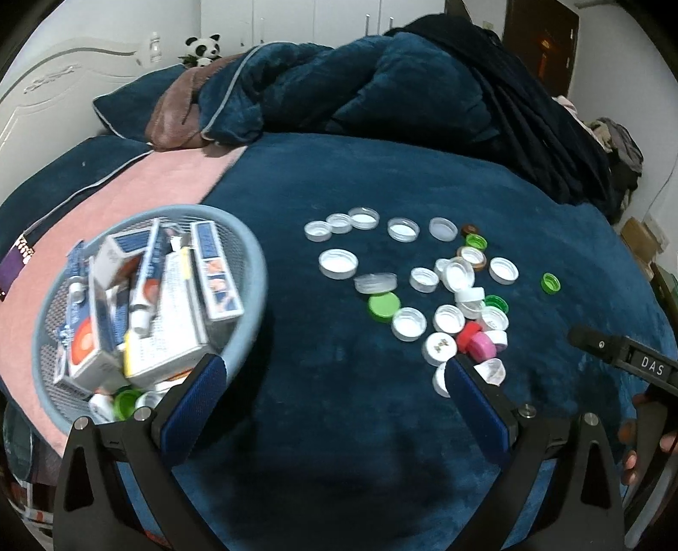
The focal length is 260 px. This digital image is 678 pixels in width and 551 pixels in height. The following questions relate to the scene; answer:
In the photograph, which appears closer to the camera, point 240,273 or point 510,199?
point 240,273

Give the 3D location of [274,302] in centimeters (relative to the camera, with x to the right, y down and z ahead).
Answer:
(-6.4, 2.7, 25.9)

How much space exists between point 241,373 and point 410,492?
0.548 ft

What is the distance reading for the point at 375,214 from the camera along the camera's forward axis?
362 mm

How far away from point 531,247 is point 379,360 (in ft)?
1.067

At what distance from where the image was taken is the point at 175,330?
0.142 meters

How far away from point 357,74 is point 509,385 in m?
0.736

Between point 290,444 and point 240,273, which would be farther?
point 240,273

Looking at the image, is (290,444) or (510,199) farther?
(510,199)

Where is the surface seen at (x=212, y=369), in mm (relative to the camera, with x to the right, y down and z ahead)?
(-53, 39, 96)

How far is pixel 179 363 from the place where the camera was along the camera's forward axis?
0.441ft

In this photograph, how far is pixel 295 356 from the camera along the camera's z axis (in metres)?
0.218

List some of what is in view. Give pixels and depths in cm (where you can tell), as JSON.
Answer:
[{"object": "dark blue fuzzy blanket", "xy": [339, 425], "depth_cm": 17.7}, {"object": "blue mesh basket", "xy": [249, 297]}]

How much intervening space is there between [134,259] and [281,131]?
2.171ft

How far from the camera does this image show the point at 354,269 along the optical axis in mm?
286

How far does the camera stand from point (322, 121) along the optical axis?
644 millimetres

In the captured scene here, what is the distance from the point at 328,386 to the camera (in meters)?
0.200

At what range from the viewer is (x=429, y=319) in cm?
24.8
